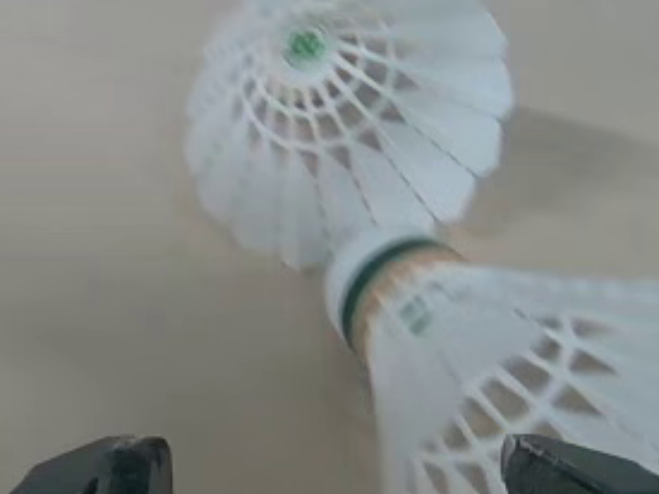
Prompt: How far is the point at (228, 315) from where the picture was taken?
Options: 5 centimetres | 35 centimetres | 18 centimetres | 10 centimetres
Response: 18 centimetres

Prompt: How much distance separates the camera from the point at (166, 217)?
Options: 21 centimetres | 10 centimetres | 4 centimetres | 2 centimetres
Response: 21 centimetres

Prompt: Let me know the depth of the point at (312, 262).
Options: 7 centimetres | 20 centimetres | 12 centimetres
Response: 20 centimetres

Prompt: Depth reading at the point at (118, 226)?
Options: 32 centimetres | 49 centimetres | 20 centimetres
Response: 20 centimetres

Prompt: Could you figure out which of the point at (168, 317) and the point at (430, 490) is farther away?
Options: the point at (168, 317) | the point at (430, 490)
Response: the point at (168, 317)

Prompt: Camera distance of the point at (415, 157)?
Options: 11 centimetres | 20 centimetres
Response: 20 centimetres

